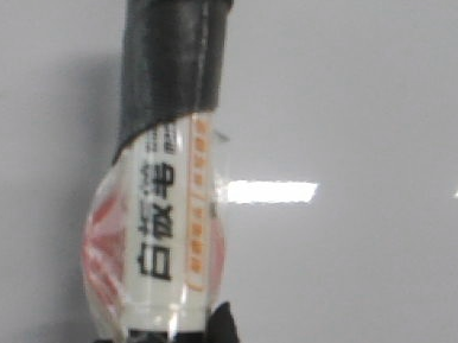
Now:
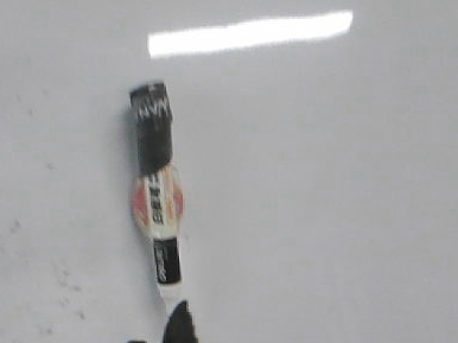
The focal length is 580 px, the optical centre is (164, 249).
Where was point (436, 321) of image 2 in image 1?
out of view
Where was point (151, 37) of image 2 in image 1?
out of view
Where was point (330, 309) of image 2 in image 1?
out of view
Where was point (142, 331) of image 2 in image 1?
out of view
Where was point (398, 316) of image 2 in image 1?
out of view
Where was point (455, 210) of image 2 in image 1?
out of view
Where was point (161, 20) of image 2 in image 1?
out of view
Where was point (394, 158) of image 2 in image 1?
out of view
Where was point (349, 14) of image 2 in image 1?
out of view
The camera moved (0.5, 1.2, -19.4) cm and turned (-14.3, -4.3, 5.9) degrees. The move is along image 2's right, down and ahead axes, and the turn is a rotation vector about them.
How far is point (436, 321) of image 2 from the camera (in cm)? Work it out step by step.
In image 1: out of view, so can't triangulate
Estimated depth ~ 38.3 cm
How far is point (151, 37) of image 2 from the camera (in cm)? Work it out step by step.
In image 1: out of view, so can't triangulate
Estimated depth ~ 31.5 cm
